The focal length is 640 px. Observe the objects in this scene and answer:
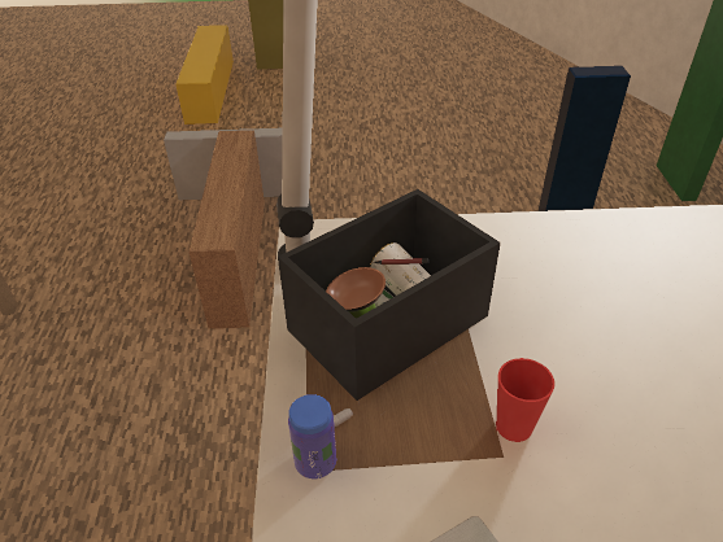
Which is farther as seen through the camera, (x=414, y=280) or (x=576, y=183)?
(x=576, y=183)

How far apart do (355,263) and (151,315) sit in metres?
1.539

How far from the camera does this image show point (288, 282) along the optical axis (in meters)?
1.023

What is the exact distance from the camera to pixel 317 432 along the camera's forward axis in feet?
2.729

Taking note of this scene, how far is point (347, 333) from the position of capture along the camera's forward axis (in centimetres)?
92.6

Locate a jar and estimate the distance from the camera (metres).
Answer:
(312, 436), 0.834 metres

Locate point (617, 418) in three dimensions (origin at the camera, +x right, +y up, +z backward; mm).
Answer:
(394, -227, -978)

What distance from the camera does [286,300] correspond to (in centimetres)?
106.8

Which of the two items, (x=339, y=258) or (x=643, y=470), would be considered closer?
(x=643, y=470)

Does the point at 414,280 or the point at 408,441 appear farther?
the point at 414,280

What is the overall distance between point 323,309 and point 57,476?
4.653 feet

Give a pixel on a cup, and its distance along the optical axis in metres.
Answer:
[523,385], 0.949 metres

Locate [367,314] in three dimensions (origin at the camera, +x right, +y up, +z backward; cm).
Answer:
(0.9, -6.3, -91.5)

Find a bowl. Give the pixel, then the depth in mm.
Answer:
(357, 288), 1038 mm

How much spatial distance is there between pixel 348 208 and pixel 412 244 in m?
1.758

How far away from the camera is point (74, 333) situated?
237.1cm

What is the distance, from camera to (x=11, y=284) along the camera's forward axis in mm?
2581

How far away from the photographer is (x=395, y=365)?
102.6cm

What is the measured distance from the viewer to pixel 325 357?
3.403ft

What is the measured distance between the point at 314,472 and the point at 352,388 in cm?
15.7
